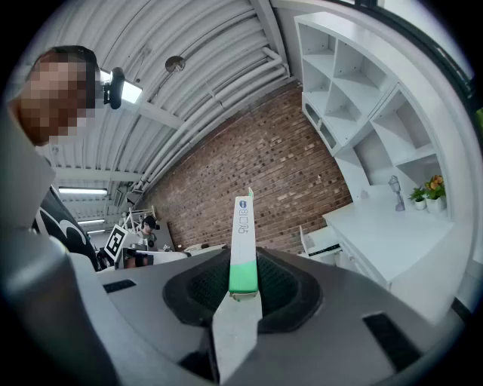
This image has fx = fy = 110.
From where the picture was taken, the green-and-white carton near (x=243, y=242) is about 10.7 centimeters away.
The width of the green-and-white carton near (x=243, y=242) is 2.3 centimeters.
